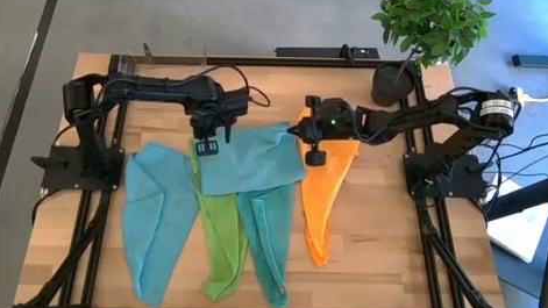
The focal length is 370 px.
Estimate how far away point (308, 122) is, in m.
0.92
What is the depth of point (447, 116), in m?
0.71
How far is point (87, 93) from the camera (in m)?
0.71
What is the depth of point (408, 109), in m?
0.80
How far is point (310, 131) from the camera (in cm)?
91.5
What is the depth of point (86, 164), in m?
0.91
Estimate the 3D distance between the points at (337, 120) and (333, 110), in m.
0.02
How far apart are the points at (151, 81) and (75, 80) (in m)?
0.14
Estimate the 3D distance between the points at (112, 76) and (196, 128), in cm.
29.2
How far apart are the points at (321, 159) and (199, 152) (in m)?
0.32
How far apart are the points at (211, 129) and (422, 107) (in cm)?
51.0
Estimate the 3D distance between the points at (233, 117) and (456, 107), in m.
0.51
